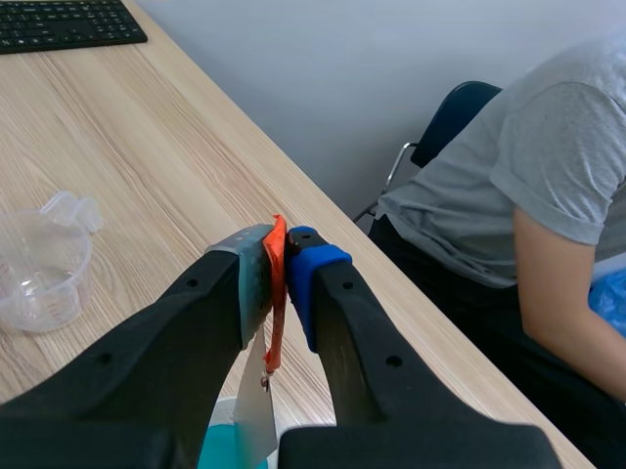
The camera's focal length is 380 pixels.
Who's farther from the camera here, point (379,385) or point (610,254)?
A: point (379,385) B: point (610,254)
B
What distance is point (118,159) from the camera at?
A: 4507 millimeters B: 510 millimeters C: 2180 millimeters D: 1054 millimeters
B
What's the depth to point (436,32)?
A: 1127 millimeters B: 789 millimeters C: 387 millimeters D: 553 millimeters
B
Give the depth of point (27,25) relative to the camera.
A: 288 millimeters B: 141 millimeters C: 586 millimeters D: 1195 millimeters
C
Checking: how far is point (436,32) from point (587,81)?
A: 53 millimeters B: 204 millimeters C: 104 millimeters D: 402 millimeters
D
